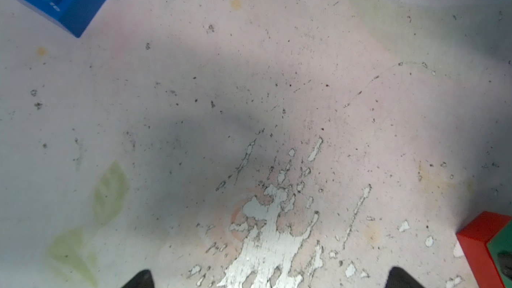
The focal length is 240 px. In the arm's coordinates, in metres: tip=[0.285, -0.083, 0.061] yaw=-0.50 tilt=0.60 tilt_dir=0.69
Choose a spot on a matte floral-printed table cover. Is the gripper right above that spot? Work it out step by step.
Matte floral-printed table cover: at (268, 232)
Where the gripper would land: (248, 230)
Error right in the image ≈ 0.013 m
Error up in the image ≈ -0.002 m
Image right, in the arm's axes = (cos(yaw), sin(yaw)) = (cos(-0.50), sin(-0.50)) = (0.878, -0.479)
Image up, in the arm's axes = (-sin(yaw), cos(yaw)) = (0.479, 0.878)
Move = error right * image right + error up * image up = 0.013 * (0.878, -0.479) + (-0.002) * (0.479, 0.878) = (0.010, -0.008) m
Goal = tip + move = (0.285, -0.083) + (0.010, -0.008) = (0.295, -0.091) m
Length of the move = sqrt(0.010^2 + (-0.008)^2) = 0.013 m
Lined up (within 0.02 m)? 0.013 < 0.02, so yes
